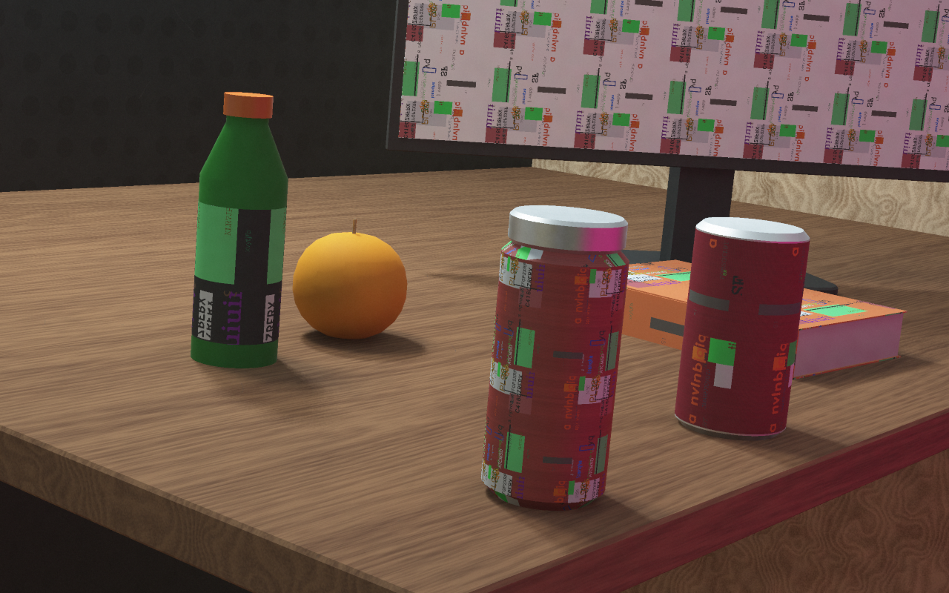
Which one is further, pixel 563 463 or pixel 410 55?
pixel 410 55

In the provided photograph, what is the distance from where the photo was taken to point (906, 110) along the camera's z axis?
4.753 ft

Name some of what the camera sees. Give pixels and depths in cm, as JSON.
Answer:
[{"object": "bottle", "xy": [240, 241], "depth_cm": 93.3}, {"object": "jar", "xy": [555, 356], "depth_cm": 71.1}]

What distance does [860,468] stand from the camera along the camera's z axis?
90.6 cm

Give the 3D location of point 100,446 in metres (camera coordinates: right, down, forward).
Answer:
(-0.189, 0.076, 0.770)

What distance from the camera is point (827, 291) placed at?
1.375m

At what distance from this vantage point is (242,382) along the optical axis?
91.5 centimetres

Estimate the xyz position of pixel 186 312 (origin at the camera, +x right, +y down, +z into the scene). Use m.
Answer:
(-0.206, 0.011, 1.094)

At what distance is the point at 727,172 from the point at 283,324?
52.2 cm

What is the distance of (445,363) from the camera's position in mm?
1008

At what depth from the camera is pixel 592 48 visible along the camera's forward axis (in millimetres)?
1353

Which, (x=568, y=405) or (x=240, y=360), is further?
(x=240, y=360)

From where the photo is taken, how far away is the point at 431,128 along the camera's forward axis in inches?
52.30

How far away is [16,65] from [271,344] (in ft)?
2.456

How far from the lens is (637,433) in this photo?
0.880 m

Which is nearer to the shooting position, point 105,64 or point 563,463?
point 563,463

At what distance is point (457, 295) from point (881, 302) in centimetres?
40.9

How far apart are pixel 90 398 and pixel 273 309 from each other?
0.475ft
